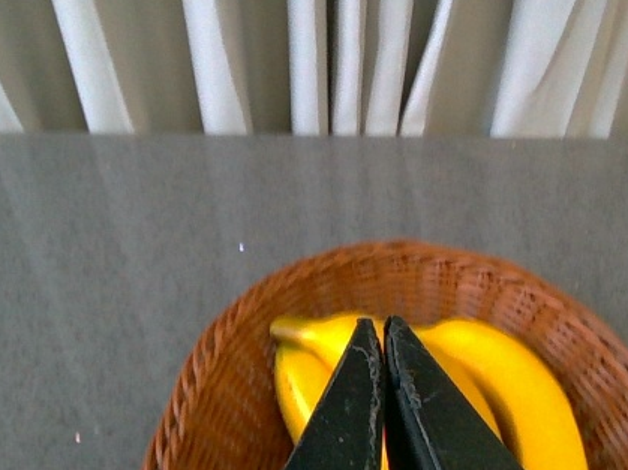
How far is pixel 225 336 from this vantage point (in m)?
0.33

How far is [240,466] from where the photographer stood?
1.037 ft

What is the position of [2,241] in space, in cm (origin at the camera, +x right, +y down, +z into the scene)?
(-26.3, 0.5, 51.1)

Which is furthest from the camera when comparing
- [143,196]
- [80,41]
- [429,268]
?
[80,41]

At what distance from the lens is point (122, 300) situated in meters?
0.45

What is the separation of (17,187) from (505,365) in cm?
48.0

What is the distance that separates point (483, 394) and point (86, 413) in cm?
23.6

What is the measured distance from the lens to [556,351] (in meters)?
0.34

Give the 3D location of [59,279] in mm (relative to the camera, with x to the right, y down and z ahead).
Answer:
(-197, 34, 470)

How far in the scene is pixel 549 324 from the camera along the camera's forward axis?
34.0 cm

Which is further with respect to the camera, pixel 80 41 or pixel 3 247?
pixel 80 41

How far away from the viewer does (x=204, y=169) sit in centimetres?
59.8

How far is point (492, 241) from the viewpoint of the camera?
0.49 meters

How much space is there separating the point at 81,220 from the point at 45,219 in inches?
1.32

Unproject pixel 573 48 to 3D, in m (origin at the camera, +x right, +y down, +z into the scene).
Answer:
(0.244, -0.176, 0.544)

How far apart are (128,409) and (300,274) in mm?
134

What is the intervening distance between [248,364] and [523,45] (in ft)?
1.32

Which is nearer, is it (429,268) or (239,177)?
(429,268)

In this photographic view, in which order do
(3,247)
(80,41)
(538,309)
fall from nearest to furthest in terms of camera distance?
(538,309), (3,247), (80,41)

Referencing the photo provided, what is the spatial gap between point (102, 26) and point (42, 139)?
152mm

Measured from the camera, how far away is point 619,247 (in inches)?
18.79

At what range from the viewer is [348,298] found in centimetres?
38.2

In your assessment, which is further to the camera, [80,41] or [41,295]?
[80,41]
